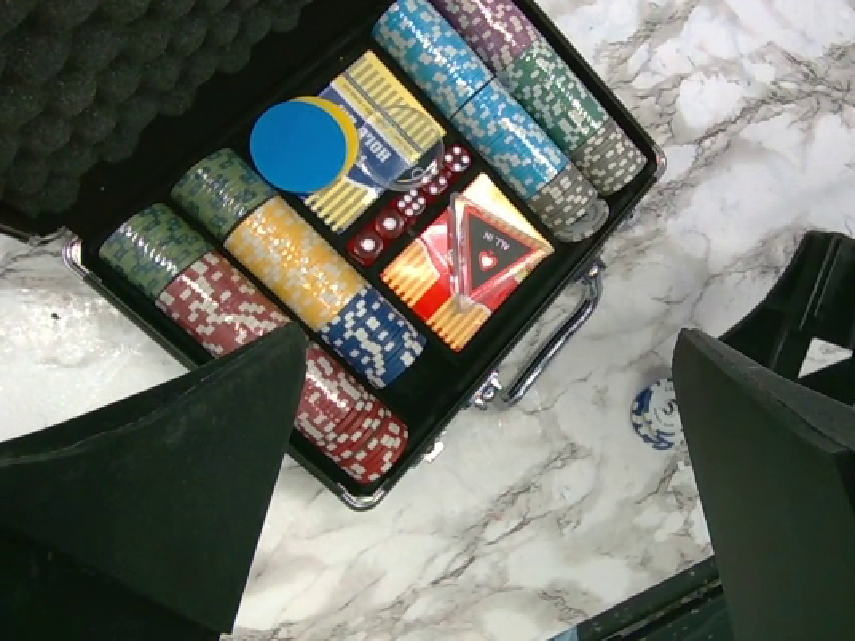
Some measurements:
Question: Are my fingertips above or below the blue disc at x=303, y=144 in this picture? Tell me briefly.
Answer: In the picture, the fingertips are below the blue disc at x=303, y=144.

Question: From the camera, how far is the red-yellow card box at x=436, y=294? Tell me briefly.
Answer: Somewhere near 36.9 centimeters.

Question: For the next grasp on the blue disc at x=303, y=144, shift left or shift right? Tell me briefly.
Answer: The blue disc at x=303, y=144? left.

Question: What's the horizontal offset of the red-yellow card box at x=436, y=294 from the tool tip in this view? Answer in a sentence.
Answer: That's 4.0 centimeters to the left.

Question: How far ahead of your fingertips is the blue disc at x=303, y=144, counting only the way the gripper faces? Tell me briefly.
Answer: Still 18.7 centimeters.

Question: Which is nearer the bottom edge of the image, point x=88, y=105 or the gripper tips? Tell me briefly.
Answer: The gripper tips are nearer the bottom of the image than point x=88, y=105.

